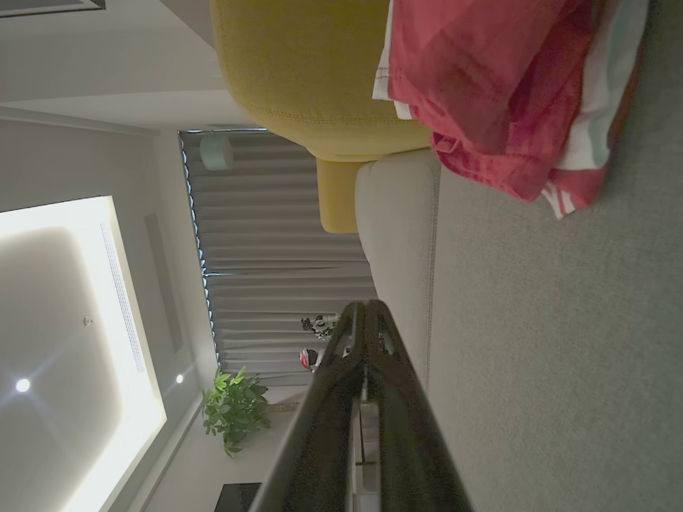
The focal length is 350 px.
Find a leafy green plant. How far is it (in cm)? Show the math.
Pixel: (233, 409)
Edges: (205, 428), (259, 385)
Size in the image = √((259 - 205)² + (428 - 385)²) = 69 px
Real size ≈ 67.4 cm
Distance = focal length × real size / size in the image = 350 × 67.4 / 69 = 341.9 cm
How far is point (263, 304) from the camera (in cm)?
406.2
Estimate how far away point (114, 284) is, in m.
2.744
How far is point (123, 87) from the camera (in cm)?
162.4
